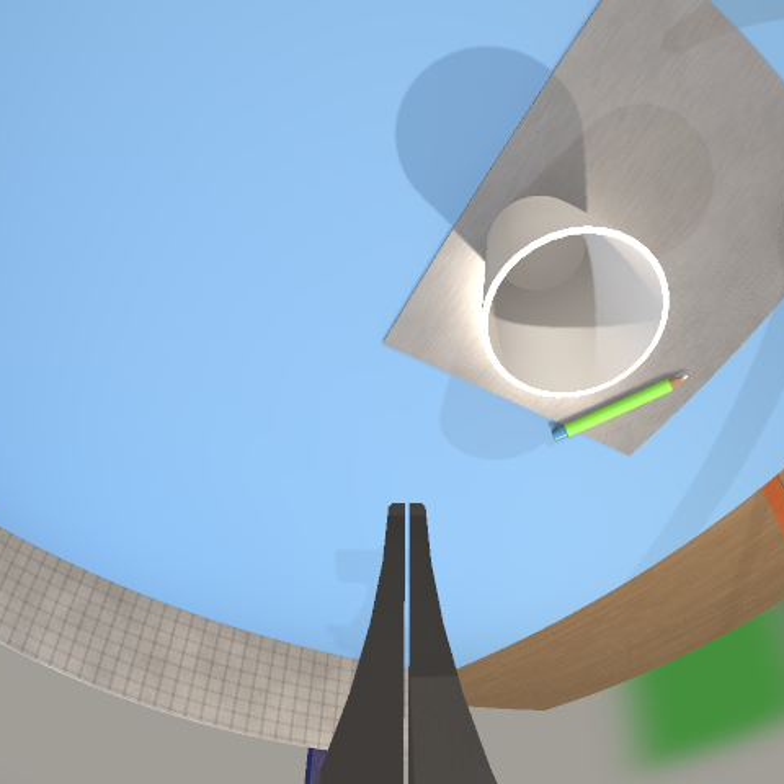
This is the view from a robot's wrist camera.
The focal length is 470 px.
[request] Is the surface at (690,59) right of the gripper or left of it?
[reply] Confirmed: right.
[request] The gripper needs to line up with the pen at (616,409); what side-to-side move does that take in millimeters?
[reply] 157 mm to the right to line up with the pen at (616,409).
[request] sideways offset the cup at (567,299) vs gripper
(Unit: millimeters)
[reply] 93 mm to the right, roughly.
[request] How deep is the pen at (616,409) relative to the fingertips, in the gripper's pointing direction in millimeters?
[reply] 178 mm.
